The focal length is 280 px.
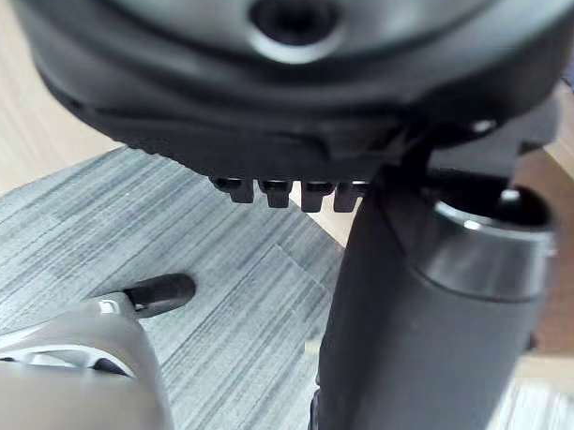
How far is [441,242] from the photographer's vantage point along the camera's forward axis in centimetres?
3.9

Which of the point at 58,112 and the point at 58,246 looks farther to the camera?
the point at 58,246

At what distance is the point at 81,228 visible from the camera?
539mm

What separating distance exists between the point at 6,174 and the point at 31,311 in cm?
22.5

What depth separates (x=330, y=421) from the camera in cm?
6.2

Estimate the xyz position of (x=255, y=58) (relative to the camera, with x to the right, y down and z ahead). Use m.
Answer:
(-0.004, -0.023, 0.042)

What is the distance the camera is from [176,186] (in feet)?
2.017

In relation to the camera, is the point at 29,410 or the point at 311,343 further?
the point at 311,343

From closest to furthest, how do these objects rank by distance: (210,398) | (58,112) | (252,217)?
(58,112) < (210,398) < (252,217)

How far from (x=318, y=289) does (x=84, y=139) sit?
20.56 inches

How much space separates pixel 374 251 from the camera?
0.048 m

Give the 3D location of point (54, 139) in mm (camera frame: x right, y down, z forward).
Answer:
(-351, -114, 446)

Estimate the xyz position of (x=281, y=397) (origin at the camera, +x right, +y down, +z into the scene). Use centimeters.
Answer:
(-1.0, 36.2, 53.8)

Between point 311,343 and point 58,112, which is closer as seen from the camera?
point 58,112

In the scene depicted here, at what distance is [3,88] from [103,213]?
0.872 feet

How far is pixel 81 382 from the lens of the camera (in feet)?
0.652

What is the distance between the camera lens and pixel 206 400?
503 millimetres

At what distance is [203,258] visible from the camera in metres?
0.583

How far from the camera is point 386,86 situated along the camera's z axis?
0.042 m

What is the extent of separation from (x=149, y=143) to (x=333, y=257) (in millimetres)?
633

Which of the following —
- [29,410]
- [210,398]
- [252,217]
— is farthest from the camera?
[252,217]

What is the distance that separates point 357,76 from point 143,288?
1.870ft
